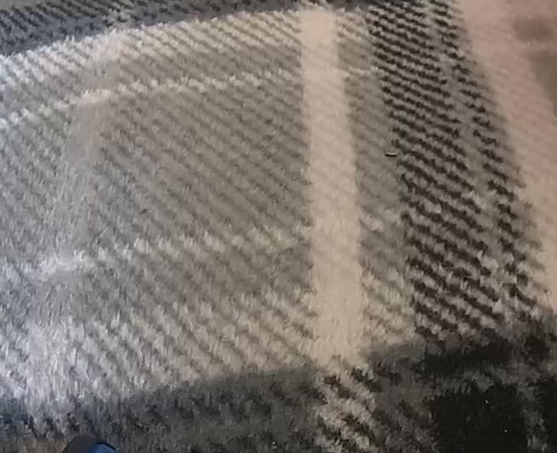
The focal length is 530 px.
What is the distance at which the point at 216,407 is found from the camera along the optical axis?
0.090m

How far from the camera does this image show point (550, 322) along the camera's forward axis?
0.086 meters

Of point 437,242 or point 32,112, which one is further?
point 32,112

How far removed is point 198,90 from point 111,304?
5.7 centimetres

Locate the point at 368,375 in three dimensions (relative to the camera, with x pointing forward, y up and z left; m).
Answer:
(0.088, -0.024, -0.014)

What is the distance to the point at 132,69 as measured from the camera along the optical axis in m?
0.141

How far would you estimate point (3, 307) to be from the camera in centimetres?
10.7

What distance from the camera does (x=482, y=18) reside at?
13.5cm

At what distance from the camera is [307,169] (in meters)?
0.113

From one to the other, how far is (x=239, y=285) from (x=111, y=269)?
2.8 cm

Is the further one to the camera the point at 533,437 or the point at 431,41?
the point at 431,41

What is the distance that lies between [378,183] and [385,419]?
0.153ft

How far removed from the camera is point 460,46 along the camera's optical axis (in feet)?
0.423

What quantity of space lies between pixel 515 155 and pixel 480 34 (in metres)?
0.043

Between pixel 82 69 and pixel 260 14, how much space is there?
5.2cm

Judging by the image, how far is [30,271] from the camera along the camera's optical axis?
111 millimetres

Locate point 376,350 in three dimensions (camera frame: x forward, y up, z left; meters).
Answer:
(0.090, -0.021, -0.016)

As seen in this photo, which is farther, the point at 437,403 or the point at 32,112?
the point at 32,112

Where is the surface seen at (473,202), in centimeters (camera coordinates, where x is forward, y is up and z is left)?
(10.2, 0.5, -3.7)

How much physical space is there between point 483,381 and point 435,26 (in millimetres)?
94

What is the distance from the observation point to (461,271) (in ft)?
0.311
